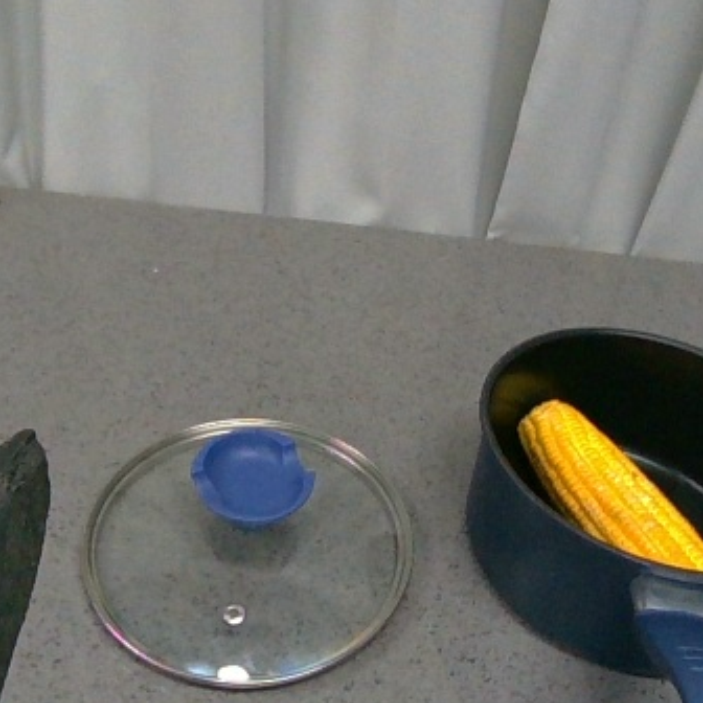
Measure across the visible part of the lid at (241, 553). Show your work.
Real size ≈ 16.7 cm
Edges: (84, 553), (411, 553)
Apparent size = 411 − 84 = 327 px
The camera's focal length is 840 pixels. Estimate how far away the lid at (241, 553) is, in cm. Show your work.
Distance from the camera = focal length × real size / apparent size = 840 × 16.7 / 327 = 42.9 cm
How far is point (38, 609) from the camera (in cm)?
39.7
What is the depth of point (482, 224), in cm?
72.8
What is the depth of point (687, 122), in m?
0.639
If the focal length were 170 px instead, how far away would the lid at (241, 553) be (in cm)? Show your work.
Distance from the camera = focal length × real size / apparent size = 170 × 16.7 / 327 = 8.7 cm
